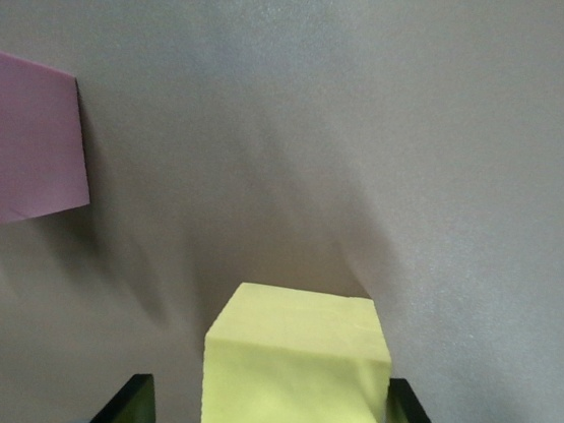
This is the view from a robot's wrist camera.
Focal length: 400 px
teleop check: sideways distance from claw to the pink block at (x=24, y=139)? Use mm. Just the number. Positive means right.

-92

sideways and vertical correction to aim the gripper at the yellow block at (x=298, y=366)? Use mm. Just the number. Positive means right and down.

[11, -25]

Vertically, in the tool's frame, how far is it from the tool tip's line to the pink block at (x=24, y=139)? Use mm. Just the number. Positive means down.

-104

